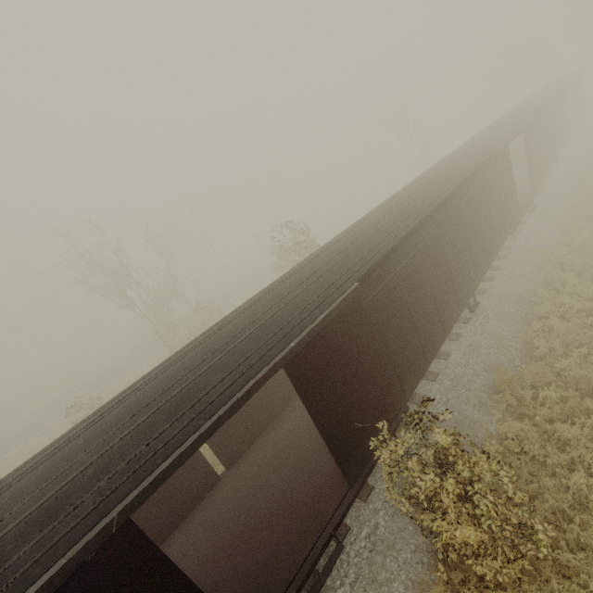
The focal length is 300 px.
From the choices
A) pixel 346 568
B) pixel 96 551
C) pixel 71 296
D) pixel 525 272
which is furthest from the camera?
pixel 71 296

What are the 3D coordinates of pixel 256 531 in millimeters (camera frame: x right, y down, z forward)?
(-845, 4923, 6215)

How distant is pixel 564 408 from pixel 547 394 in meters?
0.59

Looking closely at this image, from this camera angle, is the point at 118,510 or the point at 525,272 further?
the point at 525,272

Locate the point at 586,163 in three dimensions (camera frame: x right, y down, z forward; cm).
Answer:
(2037, -935, 2086)

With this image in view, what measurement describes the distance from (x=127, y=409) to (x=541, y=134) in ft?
79.8

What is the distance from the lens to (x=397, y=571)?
5797mm

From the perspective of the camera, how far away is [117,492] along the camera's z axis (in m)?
3.60

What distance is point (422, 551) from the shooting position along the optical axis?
593cm

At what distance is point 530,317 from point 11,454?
3051cm

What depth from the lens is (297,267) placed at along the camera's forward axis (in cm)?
884

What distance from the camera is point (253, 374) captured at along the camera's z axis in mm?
4695

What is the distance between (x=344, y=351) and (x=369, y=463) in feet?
8.58

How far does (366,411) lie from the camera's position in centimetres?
648

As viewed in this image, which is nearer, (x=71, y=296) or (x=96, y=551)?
(x=96, y=551)

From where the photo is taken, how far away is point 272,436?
27.6ft

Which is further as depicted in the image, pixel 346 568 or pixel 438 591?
pixel 346 568

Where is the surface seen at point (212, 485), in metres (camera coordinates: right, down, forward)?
(-2.19, 4.96, 7.76)

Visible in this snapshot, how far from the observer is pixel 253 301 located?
24.6 ft

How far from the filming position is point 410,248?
25.8ft

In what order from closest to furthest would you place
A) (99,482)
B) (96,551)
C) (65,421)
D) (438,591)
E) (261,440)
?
1. (96,551)
2. (99,482)
3. (438,591)
4. (261,440)
5. (65,421)

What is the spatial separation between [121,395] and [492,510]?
6.55 m
